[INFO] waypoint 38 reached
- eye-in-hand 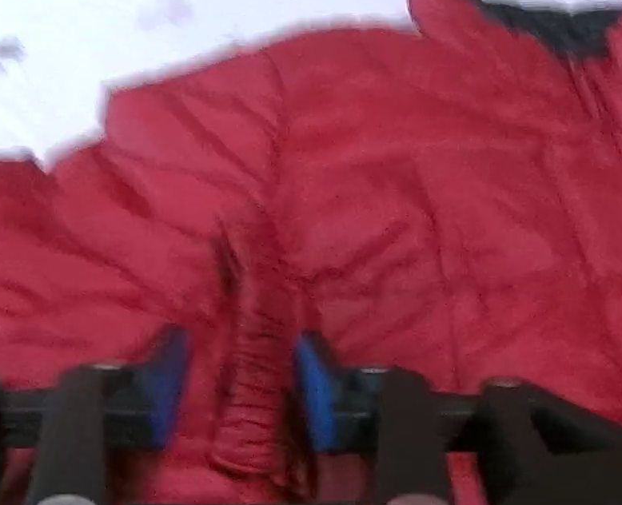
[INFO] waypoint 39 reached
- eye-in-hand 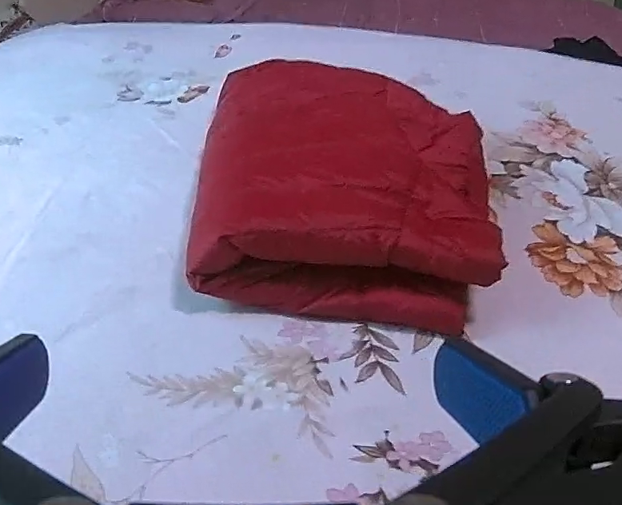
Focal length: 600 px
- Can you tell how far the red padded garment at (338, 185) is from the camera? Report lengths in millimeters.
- 445 millimeters
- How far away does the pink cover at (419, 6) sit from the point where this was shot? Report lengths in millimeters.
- 1804 millimeters
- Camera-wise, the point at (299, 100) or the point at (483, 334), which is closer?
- The point at (483, 334)
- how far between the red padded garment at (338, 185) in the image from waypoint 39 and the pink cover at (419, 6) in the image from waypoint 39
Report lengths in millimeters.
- 1587 millimeters
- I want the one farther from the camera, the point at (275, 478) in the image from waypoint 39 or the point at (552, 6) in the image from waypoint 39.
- The point at (552, 6) in the image from waypoint 39
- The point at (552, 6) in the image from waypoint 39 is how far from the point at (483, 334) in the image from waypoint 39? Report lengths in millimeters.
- 1899 millimeters
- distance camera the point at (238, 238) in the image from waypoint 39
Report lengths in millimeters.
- 406 millimeters
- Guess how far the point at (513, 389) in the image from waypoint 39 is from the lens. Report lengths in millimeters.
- 109 millimeters
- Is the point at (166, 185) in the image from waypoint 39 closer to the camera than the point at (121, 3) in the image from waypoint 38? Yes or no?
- No
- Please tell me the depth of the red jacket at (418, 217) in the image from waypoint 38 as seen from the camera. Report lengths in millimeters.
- 190 millimeters
